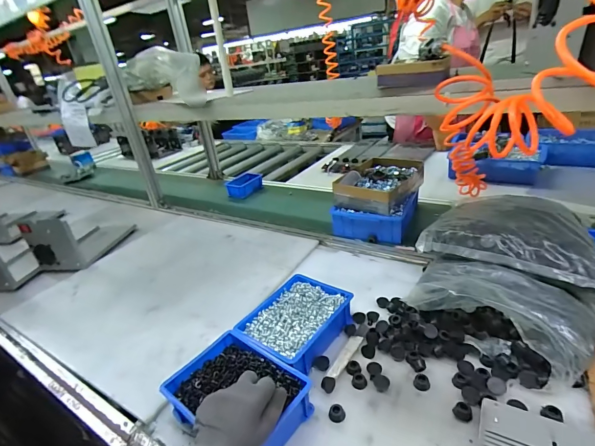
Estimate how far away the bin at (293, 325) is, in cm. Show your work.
Endpoints: (348, 291), (288, 365)
Actual size ≈ 18.5 cm
Size in pixels = √((348 − 288)² + (365 − 291)²) = 95 px
Focal length ≈ 330 px
Distance from the camera = focal length × actual size / size in pixels = 330 × 18.5 / 95 = 64.3 cm
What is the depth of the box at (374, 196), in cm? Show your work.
Endpoints: (332, 183), (419, 189)
Actual size ≈ 25.6 cm
Size in pixels = √((419 − 332)² + (189 − 183)²) = 87 px
Distance from the camera = focal length × actual size / size in pixels = 330 × 25.6 / 87 = 97.1 cm
